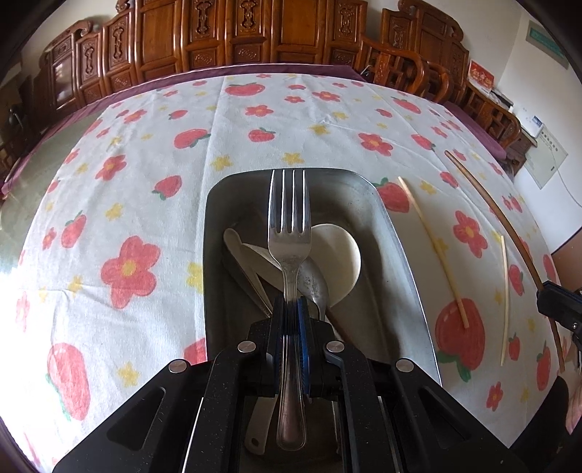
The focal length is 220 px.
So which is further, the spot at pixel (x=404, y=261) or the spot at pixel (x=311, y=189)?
the spot at pixel (x=311, y=189)
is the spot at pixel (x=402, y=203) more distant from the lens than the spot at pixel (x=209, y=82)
no
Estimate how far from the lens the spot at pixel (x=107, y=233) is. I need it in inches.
6.9 inches
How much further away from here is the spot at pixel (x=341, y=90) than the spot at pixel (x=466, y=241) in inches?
7.0 inches
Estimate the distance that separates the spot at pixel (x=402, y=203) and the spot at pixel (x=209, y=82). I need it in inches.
18.7 inches
